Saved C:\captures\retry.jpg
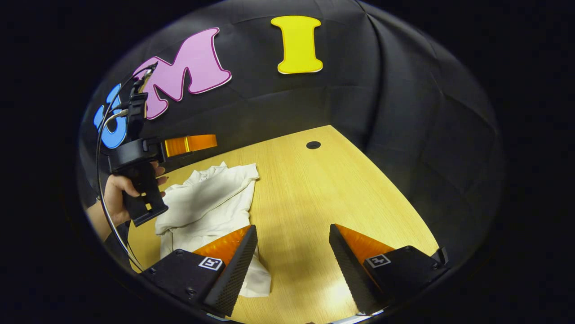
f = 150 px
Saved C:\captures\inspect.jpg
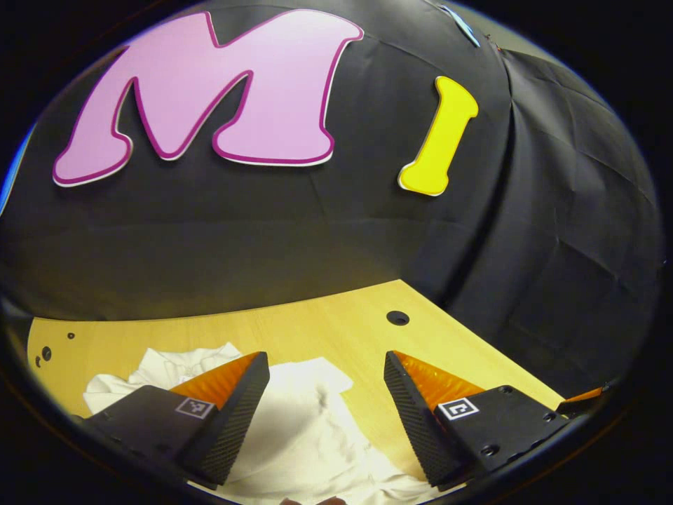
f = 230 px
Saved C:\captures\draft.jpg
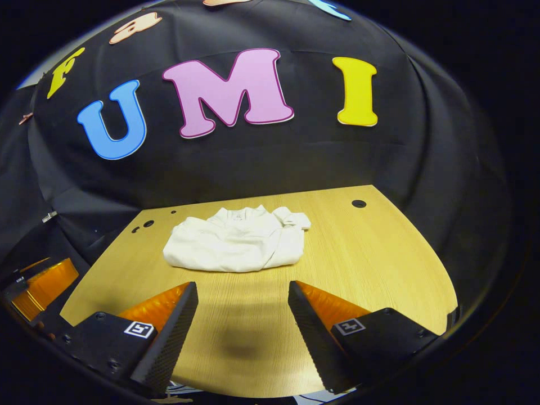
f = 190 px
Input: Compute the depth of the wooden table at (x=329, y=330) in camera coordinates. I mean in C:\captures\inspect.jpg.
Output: 40.4 cm
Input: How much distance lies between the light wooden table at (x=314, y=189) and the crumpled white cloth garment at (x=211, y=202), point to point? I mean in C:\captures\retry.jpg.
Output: 29.3 cm
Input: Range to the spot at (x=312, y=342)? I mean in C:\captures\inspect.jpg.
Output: 37.0 cm
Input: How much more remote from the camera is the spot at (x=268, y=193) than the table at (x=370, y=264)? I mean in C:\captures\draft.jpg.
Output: 37.7 cm
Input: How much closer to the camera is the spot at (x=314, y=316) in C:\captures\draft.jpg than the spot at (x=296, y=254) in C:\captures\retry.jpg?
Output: 14.4 cm
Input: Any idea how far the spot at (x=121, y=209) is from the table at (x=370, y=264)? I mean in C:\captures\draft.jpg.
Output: 102.7 cm
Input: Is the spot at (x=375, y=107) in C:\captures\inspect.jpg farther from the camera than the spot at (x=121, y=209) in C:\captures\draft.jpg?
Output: no
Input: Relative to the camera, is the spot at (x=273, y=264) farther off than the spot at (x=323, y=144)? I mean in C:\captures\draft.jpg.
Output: no
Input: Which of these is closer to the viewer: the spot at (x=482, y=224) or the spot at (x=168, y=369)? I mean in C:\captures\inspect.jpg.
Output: the spot at (x=168, y=369)
